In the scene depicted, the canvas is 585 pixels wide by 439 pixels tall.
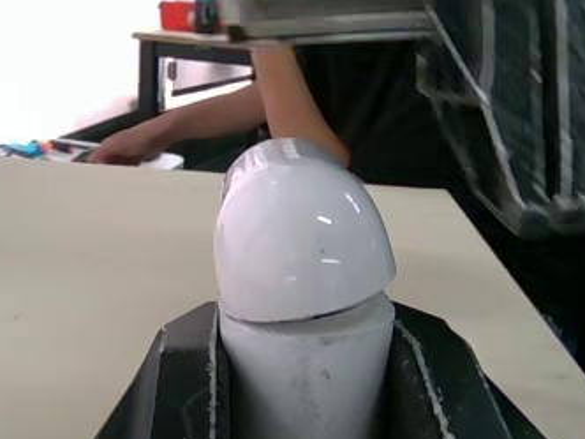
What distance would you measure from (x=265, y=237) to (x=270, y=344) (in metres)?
0.01

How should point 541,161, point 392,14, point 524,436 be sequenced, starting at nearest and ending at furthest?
1. point 524,436
2. point 541,161
3. point 392,14

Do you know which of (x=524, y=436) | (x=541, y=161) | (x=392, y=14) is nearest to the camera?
(x=524, y=436)

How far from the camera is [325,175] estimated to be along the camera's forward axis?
8.3 centimetres

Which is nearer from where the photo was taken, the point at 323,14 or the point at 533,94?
the point at 533,94

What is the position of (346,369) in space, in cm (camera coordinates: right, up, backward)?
(0.6, -1.6, -7.4)

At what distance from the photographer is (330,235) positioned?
3.05 inches

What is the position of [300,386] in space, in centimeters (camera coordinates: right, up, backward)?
(0.1, -1.8, -7.3)

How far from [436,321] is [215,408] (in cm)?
2.9

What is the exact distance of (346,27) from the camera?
12.6 cm

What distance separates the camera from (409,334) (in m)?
0.08

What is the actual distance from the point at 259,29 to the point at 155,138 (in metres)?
0.80

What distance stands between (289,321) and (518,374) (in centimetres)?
26.4

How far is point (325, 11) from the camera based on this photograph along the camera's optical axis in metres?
0.13

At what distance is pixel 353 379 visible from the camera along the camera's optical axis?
75mm

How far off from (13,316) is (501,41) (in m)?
0.28

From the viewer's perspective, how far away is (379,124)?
844 mm

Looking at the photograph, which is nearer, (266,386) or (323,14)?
(266,386)

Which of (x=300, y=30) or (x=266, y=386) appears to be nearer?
(x=266, y=386)

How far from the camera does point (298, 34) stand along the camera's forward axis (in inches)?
5.06

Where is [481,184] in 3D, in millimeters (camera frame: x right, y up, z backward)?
(25, 4, -94)

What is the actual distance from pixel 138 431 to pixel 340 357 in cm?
2.3

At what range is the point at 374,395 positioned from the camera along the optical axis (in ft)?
0.25
